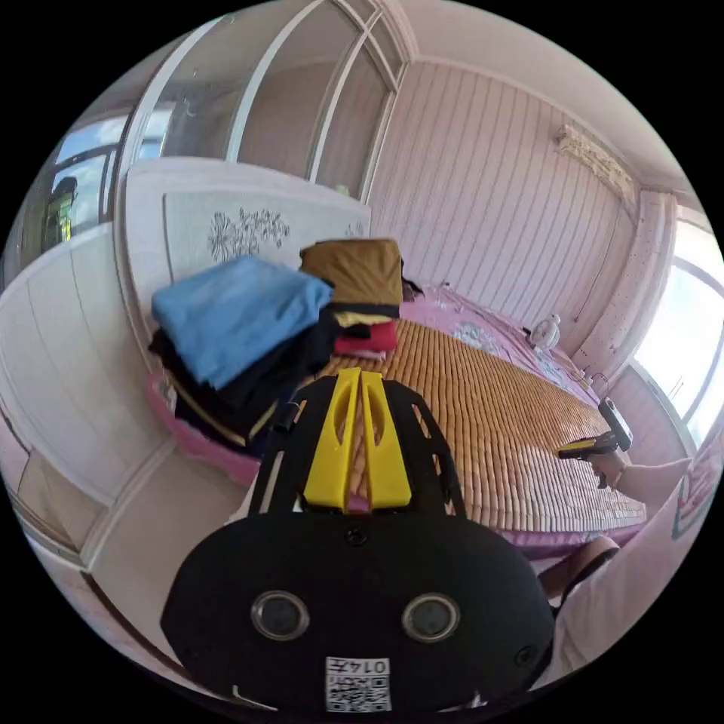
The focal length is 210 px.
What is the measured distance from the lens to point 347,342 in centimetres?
66.0

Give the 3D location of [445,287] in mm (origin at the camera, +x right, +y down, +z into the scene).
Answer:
(924, -923, 2196)

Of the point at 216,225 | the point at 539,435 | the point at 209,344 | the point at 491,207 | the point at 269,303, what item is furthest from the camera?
the point at 491,207

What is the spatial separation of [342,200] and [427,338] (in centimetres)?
126.1

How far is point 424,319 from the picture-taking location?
1238 millimetres

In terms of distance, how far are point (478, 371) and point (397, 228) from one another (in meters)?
1.942

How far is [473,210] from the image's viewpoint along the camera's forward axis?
167.8 cm

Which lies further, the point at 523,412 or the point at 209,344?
the point at 523,412

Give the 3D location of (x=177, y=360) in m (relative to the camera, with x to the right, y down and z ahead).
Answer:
(-0.327, -0.015, 0.288)

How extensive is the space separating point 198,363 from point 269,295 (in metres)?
0.186

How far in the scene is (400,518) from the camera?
51 mm

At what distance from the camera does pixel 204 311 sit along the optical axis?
0.939 ft

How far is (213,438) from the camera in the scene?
367 millimetres

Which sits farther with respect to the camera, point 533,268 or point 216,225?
point 533,268

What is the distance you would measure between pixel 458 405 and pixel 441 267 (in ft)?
6.668

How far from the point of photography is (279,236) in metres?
0.855

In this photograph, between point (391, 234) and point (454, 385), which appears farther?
point (391, 234)

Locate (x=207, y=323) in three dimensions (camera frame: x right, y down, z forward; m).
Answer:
(-0.247, -0.073, 0.279)

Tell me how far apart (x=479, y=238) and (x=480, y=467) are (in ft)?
7.692

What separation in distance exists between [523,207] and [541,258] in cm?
59.9

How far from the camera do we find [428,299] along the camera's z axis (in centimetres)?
165.2

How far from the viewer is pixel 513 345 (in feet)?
4.538

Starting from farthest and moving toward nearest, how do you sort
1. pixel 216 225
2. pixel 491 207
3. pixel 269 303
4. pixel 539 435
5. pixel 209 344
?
pixel 491 207 > pixel 539 435 > pixel 216 225 > pixel 269 303 > pixel 209 344
